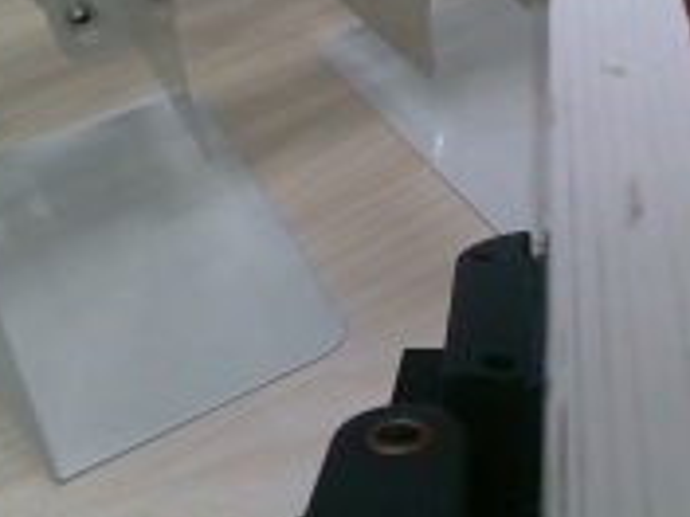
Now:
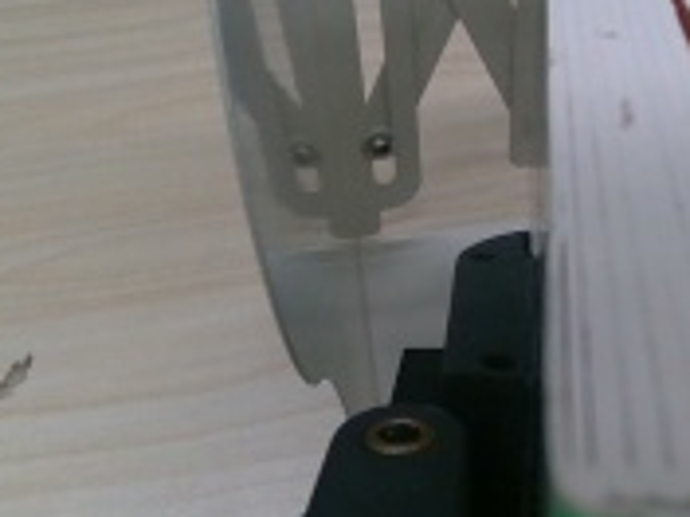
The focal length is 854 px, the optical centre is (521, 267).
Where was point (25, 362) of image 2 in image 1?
out of view
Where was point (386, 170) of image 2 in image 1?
out of view
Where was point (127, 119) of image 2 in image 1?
out of view
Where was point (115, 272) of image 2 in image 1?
out of view
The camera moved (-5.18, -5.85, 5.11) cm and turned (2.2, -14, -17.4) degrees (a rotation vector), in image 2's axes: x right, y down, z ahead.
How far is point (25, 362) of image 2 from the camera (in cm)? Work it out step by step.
In image 1: out of view, so can't triangulate
Estimated depth ≈ 23.7 cm
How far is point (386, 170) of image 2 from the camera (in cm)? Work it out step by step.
In image 1: out of view, so can't triangulate
Estimated depth ≈ 26.7 cm
